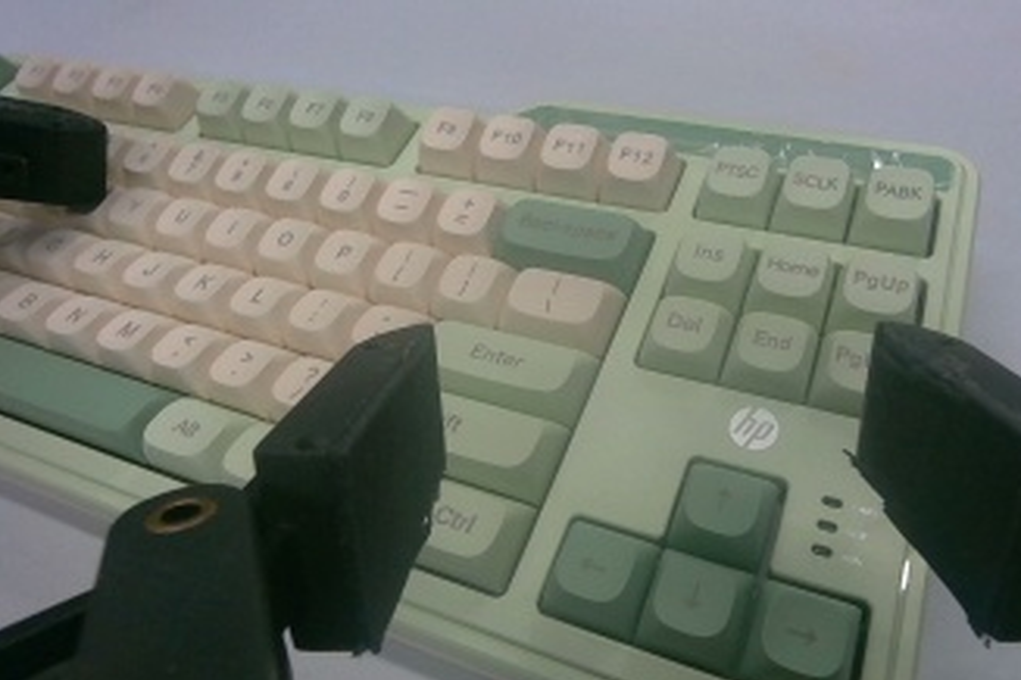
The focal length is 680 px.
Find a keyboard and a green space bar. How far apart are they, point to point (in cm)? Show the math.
Keyboard: at (654, 266), depth ≈ 16.7 cm
Green space bar: at (29, 382), depth ≈ 16.7 cm
Difference across the image ≈ 15.7 cm
Depth difference = 16.7 - 16.7 = 0.0 cm
Total distance = sqrt(difference across the image^2 + depth difference^2) = sqrt(15.7^2 + 0.0^2) = 15.7 cm
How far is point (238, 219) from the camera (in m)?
0.189
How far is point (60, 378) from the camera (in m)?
0.167
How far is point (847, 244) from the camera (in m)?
0.163
